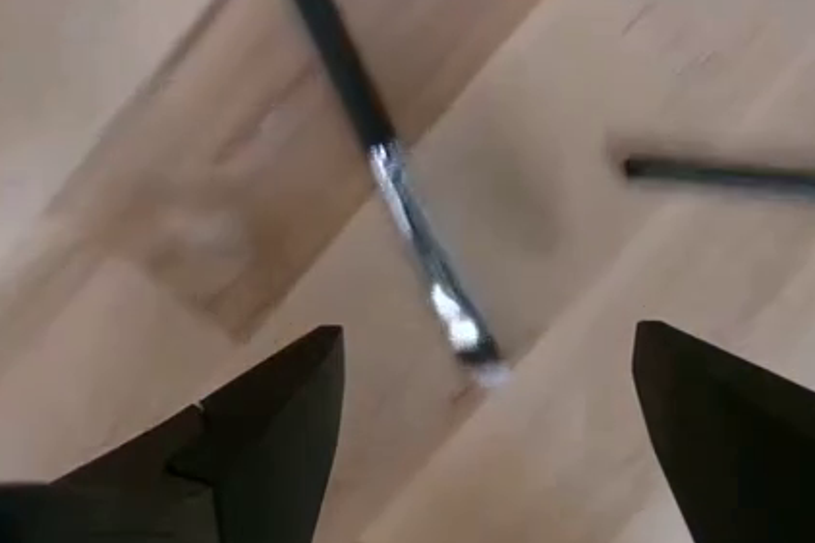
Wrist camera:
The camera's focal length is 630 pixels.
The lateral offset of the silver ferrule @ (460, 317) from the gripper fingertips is 7 mm to the left.
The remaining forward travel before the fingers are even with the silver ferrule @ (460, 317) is 16 mm.
